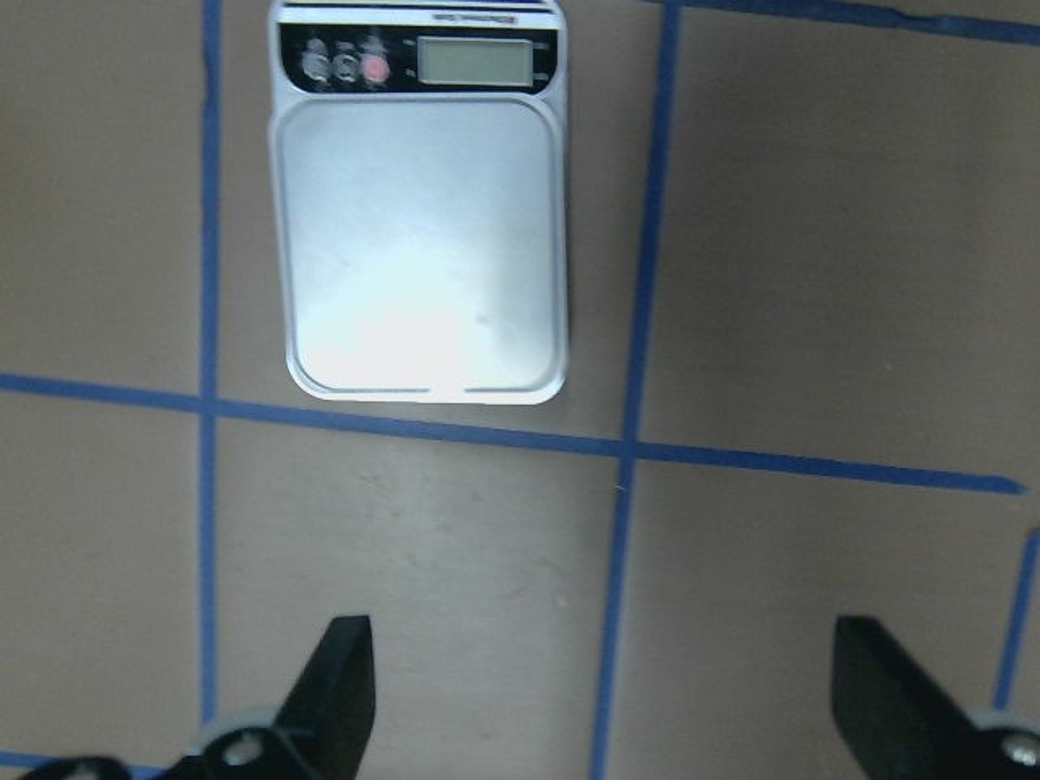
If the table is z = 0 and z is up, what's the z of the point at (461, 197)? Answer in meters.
0.030 m.

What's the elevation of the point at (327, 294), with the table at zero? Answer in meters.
0.035 m.

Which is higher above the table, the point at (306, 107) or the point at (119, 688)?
The point at (306, 107).

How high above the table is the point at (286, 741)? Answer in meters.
0.334 m.

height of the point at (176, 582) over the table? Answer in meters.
0.000 m.

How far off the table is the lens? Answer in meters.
0.422 m.

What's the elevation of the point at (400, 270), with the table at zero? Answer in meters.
0.032 m.

